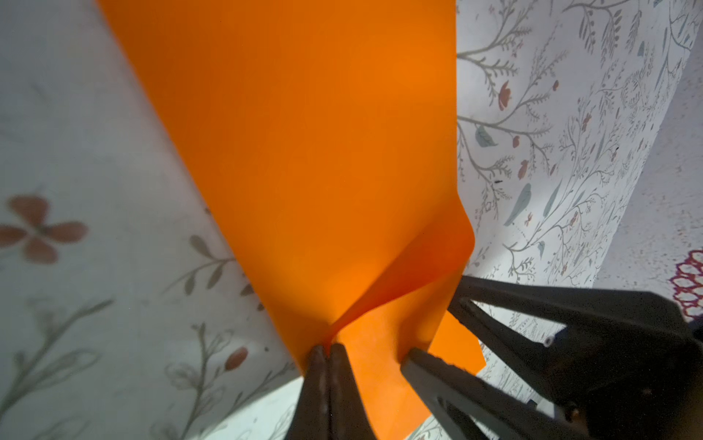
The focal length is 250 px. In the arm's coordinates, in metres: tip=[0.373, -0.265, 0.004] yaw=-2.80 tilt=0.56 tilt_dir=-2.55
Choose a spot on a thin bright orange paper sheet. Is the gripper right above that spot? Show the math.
Thin bright orange paper sheet: pixel (304, 96)
Going straight down, the gripper lands at: (322, 350)
Gap right in the picture ≈ -0.006 m
Gap up in the picture ≈ 0.085 m
Picture right, in the arm's axes = (cos(yaw), sin(yaw)) = (cos(-2.80), sin(-2.80)) = (-0.942, -0.335)
Picture up, in the arm's axes = (-sin(yaw), cos(yaw)) = (0.335, -0.942)
Move = gap right * picture right + gap up * picture up = -0.006 * (-0.942, -0.335) + 0.085 * (0.335, -0.942) = (0.034, -0.078) m
New position = tip + move = (0.373, -0.265) + (0.034, -0.078) = (0.407, -0.343) m
Length of the move = sqrt(0.034^2 + (-0.078)^2) = 0.085 m
Lined up (within 0.02 m)? 0.085 >= 0.02, so no
